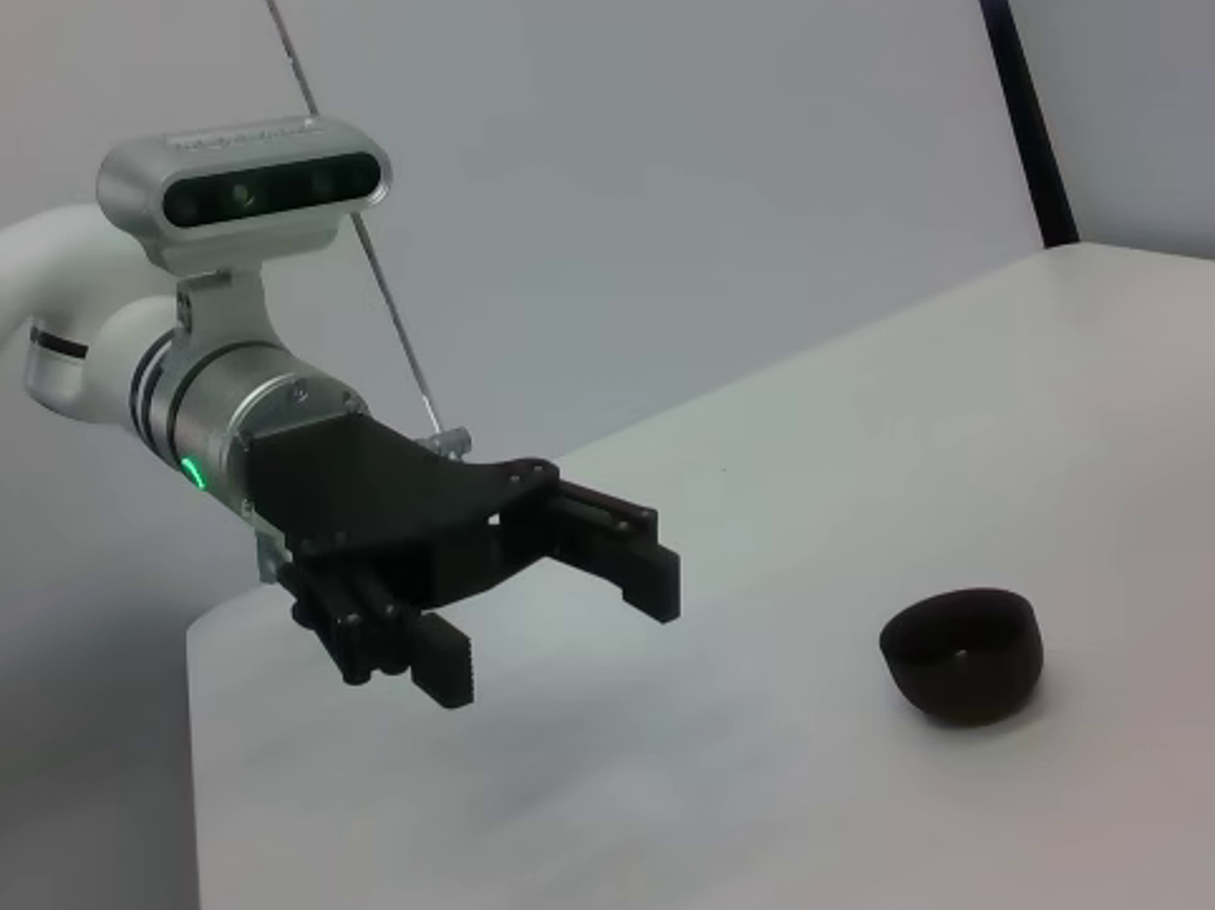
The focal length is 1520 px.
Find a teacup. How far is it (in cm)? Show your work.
Location: (964, 656)
Endpoints: (894, 683), (1040, 634)
Span in the image = √((1040 − 894)² + (683 − 634)²) = 154 px
Real span ≈ 5.0 cm
Depth = focal length × real span / span in the image = 1520 × 5.0 / 154 = 49.4 cm
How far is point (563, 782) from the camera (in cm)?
57.2
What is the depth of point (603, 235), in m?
0.904
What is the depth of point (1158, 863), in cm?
42.4
